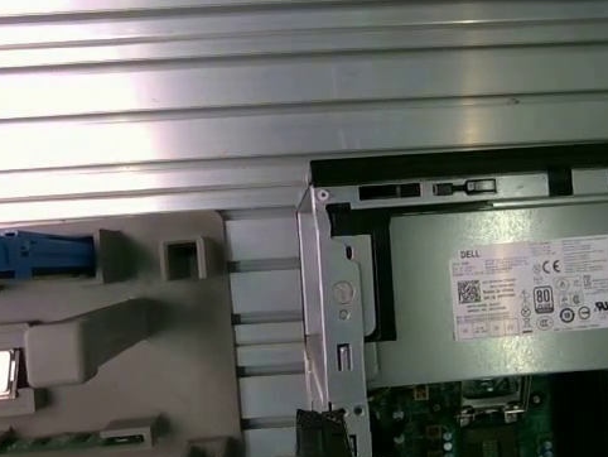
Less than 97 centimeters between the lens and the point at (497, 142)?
Yep
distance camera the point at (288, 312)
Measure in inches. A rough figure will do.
15 inches
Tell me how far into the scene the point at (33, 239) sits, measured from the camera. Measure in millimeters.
255 millimeters
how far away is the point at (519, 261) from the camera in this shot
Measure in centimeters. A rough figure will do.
23 centimeters
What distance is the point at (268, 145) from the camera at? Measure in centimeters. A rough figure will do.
38 centimeters
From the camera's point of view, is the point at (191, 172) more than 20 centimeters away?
Yep
